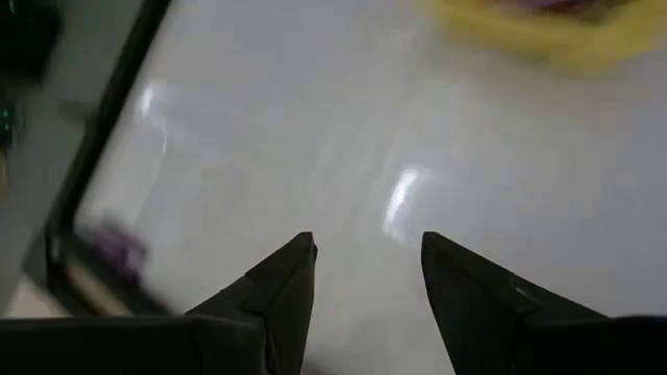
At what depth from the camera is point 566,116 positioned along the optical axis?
0.733 feet

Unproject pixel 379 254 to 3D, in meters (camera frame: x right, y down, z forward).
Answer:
(0.034, 0.051, 0.268)

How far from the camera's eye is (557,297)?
6.4 cm

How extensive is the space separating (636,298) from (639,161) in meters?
0.08

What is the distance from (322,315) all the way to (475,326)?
0.750ft

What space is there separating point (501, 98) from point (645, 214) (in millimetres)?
112

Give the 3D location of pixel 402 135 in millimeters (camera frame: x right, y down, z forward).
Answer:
(54, -44, 273)

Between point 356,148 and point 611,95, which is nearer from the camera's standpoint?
point 611,95

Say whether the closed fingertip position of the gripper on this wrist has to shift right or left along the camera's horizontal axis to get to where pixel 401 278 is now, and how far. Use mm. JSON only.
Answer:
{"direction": "right", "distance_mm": 40}

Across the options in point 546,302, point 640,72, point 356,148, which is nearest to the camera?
point 546,302

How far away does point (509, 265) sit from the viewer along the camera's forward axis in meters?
0.23

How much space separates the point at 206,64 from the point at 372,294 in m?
0.30

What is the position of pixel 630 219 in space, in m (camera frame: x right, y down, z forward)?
(0.177, 0.017, 0.201)

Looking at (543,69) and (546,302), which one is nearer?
(546,302)

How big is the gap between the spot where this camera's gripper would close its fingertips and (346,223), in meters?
0.18

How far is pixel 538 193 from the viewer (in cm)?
22.4

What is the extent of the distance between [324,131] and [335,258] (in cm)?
11.3

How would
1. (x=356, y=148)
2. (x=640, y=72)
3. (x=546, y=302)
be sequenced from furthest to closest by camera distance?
(x=356, y=148) > (x=640, y=72) > (x=546, y=302)

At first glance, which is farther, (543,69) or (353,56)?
(353,56)

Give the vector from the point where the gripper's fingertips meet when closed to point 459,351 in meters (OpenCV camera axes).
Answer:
(0.019, 0.020, -0.029)

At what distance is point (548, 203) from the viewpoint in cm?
22.1

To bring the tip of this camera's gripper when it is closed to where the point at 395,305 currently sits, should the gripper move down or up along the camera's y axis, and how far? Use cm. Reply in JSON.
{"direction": "down", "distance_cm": 6.9}

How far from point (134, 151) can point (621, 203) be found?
0.45m

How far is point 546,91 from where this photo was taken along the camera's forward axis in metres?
0.23

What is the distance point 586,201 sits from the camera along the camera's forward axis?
8.34 inches

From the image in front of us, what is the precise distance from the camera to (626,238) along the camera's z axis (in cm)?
20.2

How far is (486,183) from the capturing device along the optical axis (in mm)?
240
